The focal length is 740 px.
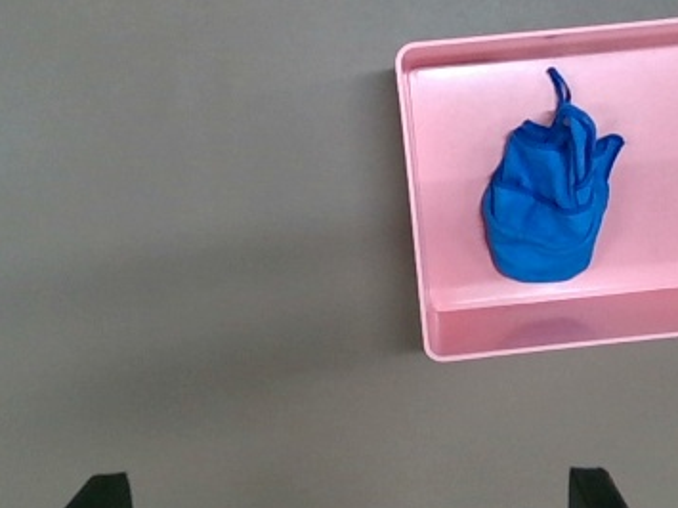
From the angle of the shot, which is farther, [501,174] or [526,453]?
[526,453]

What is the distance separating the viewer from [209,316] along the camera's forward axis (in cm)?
67.6

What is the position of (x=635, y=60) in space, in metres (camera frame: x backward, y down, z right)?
(-0.601, -0.165, 0.252)

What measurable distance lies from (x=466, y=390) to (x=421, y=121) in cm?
24.7

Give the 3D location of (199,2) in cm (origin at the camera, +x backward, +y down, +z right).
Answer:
(-62.1, -21.1, -11.6)

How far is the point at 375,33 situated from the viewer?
61.5 cm

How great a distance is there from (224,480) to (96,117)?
1.142 feet

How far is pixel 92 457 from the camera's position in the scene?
2.335 feet

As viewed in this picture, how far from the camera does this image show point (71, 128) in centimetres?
65.1

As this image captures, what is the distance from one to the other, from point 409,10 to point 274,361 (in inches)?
13.03

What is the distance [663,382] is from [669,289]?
0.290ft

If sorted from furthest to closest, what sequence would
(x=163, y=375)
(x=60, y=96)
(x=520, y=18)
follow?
(x=163, y=375)
(x=60, y=96)
(x=520, y=18)

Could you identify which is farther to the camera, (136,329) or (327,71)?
(136,329)

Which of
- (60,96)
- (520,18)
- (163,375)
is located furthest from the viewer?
(163,375)

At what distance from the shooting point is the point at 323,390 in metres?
0.683

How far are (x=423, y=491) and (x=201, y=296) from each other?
0.273m

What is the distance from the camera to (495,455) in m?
0.683

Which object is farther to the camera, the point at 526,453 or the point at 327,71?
the point at 526,453

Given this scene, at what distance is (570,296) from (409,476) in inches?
8.78

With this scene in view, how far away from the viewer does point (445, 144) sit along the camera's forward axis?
2.063 feet

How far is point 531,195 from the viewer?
61.1 centimetres

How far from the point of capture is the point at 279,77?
2.061 ft

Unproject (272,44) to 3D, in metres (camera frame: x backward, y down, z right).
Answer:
(-0.623, -0.177, -0.056)
